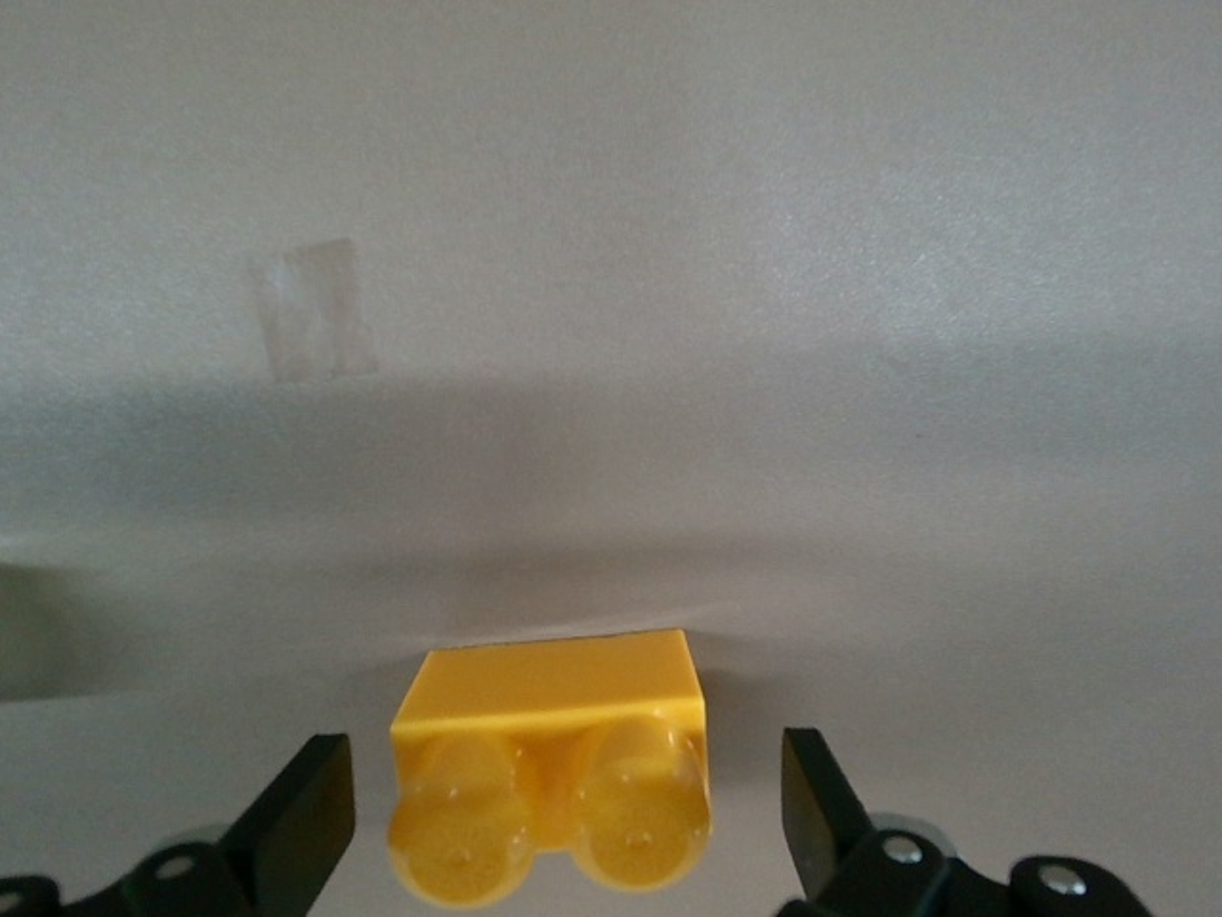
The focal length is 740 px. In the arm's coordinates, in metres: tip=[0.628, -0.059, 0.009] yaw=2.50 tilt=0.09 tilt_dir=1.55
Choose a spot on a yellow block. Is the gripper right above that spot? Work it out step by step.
Yellow block: pixel (554, 774)
Where the gripper would land: (570, 746)
Offset right in the image: about -0.003 m
Offset up in the image: about 0.003 m
Image right, in the arm's axes = (cos(yaw), sin(yaw)) = (cos(2.50), sin(2.50)) = (-0.801, 0.598)
Image up, in the arm's axes = (-sin(yaw), cos(yaw)) = (-0.598, -0.801)
Move = offset right * image right + offset up * image up = -0.003 * (-0.801, 0.598) + 0.003 * (-0.598, -0.801) = (0.001, -0.004) m
Target = tip + move = (0.628, -0.059) + (0.001, -0.004) = (0.629, -0.063) m
Distance to move = sqrt(0.001^2 + (-0.004)^2) = 0.004 m
Lined up (within 0.02 m)? 0.004 < 0.02, so yes
